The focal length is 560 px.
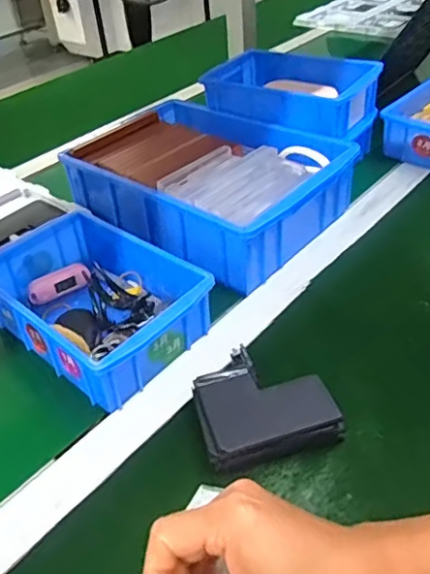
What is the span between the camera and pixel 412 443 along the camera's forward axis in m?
0.43

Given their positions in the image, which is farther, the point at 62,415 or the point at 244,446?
the point at 62,415

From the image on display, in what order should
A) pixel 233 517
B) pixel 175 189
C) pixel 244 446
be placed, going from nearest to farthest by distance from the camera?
pixel 233 517, pixel 244 446, pixel 175 189

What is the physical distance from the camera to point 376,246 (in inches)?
24.04

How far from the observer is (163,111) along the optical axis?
2.513ft

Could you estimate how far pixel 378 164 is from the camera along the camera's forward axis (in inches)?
29.91

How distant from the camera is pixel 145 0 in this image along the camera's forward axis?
1447 mm

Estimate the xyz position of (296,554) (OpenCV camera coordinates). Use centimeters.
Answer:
(3.8, 12.5, 28.6)

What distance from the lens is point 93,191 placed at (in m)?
0.65

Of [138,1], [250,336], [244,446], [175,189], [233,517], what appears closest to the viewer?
[233,517]

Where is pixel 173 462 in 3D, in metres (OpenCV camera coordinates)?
(-0.030, 0.122, 0.413)

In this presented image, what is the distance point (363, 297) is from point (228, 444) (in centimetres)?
22.5

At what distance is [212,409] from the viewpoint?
0.42 m

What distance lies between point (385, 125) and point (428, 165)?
0.07 m

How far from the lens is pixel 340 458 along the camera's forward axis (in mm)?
419

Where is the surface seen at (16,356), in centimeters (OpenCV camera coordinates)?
(-20.0, 6.9, 57.2)

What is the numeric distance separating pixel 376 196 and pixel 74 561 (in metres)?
0.50

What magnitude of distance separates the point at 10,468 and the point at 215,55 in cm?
81.2

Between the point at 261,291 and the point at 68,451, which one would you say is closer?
the point at 68,451

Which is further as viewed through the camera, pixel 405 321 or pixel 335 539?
pixel 405 321

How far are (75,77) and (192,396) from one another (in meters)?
0.78

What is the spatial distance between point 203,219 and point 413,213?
0.27 metres

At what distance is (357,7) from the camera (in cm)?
138.3
